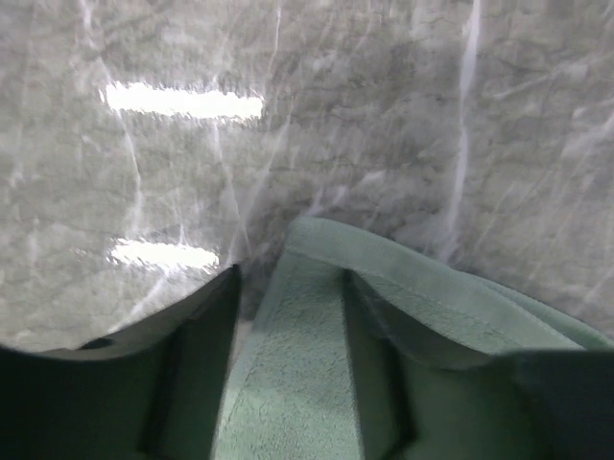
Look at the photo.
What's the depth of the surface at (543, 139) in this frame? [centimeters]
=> 13.9 centimeters
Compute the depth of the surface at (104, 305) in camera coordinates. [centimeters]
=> 15.6 centimeters
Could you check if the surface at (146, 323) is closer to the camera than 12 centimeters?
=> yes
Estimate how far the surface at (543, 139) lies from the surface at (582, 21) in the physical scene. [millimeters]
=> 40 millimeters
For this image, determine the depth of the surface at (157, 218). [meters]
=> 0.146 meters
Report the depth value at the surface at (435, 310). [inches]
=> 6.0 inches
